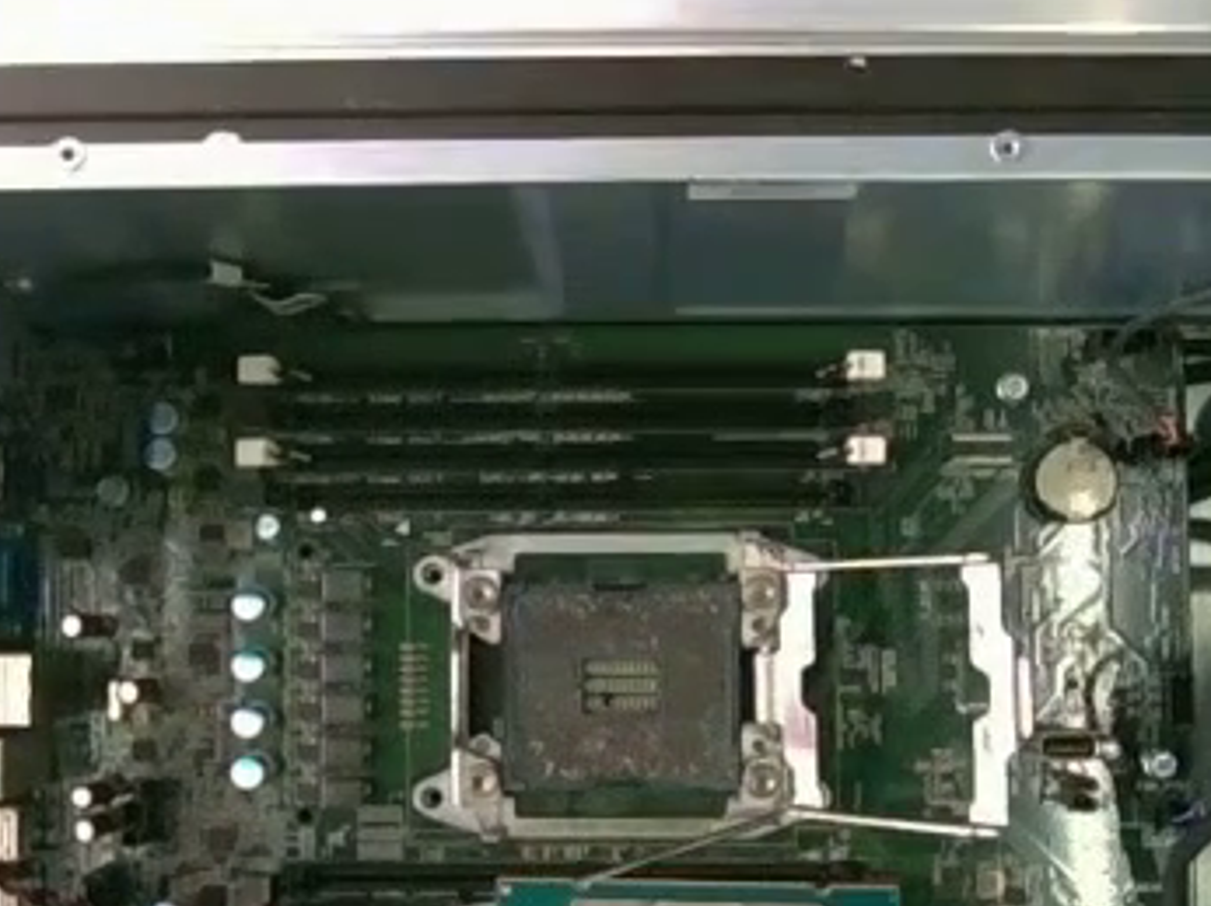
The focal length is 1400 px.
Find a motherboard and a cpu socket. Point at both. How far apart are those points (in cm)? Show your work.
Motherboard: pixel (414, 620), depth ≈ 34.8 cm
Cpu socket: pixel (631, 666), depth ≈ 34.5 cm
Gap in the image plane ≈ 5.5 cm
Depth gap = 34.8 - 34.5 = 0.3 cm
Total distance = sqrt(gap in the image plane^2 + depth gap^2) = sqrt(5.5^2 + 0.3^2) = 5.5 cm
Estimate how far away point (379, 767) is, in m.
0.347
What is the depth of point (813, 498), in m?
0.346
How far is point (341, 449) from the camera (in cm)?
34.8
